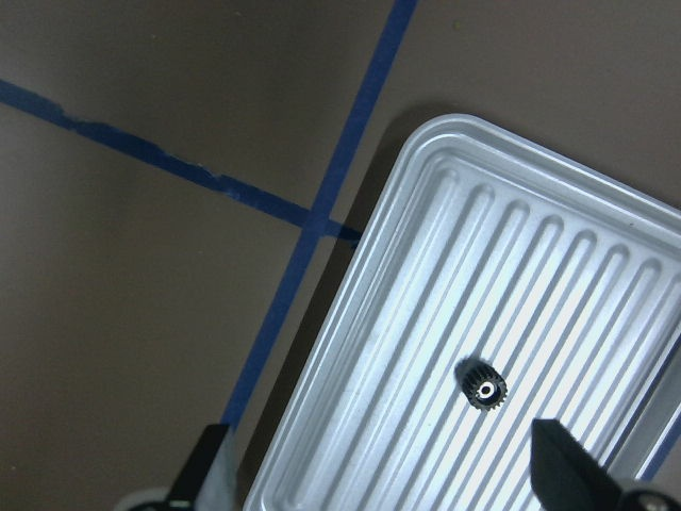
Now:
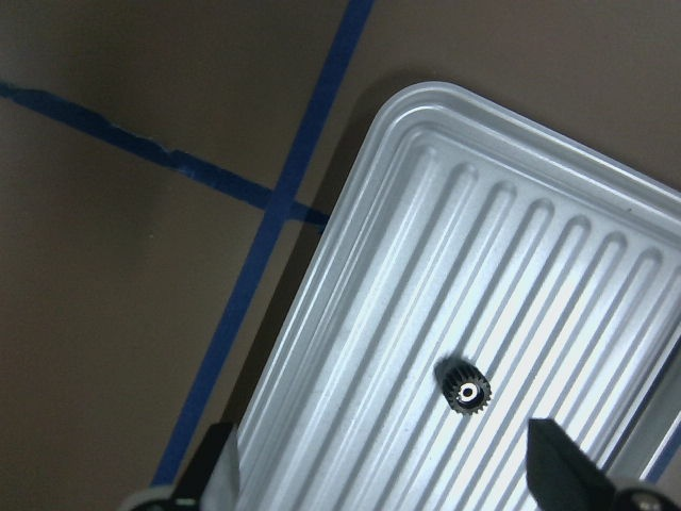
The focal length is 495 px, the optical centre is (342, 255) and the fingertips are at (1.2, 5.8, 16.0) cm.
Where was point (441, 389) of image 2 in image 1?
[461, 387]
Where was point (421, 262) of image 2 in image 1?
[443, 273]
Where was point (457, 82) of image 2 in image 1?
[475, 114]
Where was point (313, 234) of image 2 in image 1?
[346, 249]
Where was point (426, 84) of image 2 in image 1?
[448, 116]
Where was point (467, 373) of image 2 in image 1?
[485, 372]
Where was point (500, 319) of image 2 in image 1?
[515, 324]
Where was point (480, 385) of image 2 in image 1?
[497, 384]
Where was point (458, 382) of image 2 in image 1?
[477, 381]
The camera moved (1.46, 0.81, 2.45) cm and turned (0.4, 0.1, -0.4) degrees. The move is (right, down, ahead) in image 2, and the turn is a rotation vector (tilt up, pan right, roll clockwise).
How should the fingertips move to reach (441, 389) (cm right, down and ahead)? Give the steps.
Match in image 1: (461, 387)
Lens distortion: small
Corrected for the turn = (461, 387) rotated by (-0.4, -0.1, 0.4) degrees = (459, 391)
Shift in x = 459 - 441 = 18 px
Pixels from centre = 459 - 342 = 117 px
Depth = (focal length * move right - pixels from centre * move ahead) / shift = (495 * 1.46 - 117 * 2.45) / 18 = (722.7 - 286.65) / 18 = 436.05 / 18 = 24.2 cm
Right of the camera = (x - centre x) * depth / focal length = (441 - 342) * 24.2 / 495 = 4.8 cm
Down from the camera = (y - centre y) * depth / focal length = (389 - 255) * 24.2 / 495 = 6.6 cm
From the fingertips = (right, down, depth) - fingertips = (4.8, 6.6, 24.2) - (1.2, 5.8, 16.0) = (3.6, 0.8, 8.2) cm
If I closed now, would that point be between the fingertips? no
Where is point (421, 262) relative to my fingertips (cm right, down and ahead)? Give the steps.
Match in image 1: (443, 273)
Lens distortion: small
Corrected for the turn = (443, 273) rotated by (-0.4, -0.1, 0.4) degrees = (442, 277)
Shift in x = 442 - 421 = 21 px
Pixels from centre = 442 - 342 = 100 px
Depth = (focal length * move right - pixels from centre * move ahead) / shift = (495 * 1.46 - 100 * 2.45) / 21 = (722.7 - 245) / 21 = 477.7 / 21 = 22.7 cm
Right of the camera = (x - centre x) * depth / focal length = (421 - 342) * 22.7 / 495 = 3.6 cm
Down from the camera = (y - centre y) * depth / focal length = (262 - 255) * 22.7 / 495 = 0.3 cm
From the fingertips = (right, down, depth) - fingertips = (3.6, 0.3, 22.7) - (1.2, 5.8, 16.0) = (2.4, -5.5, 6.7) cm
If I closed now, would that point be between the fingertips? no
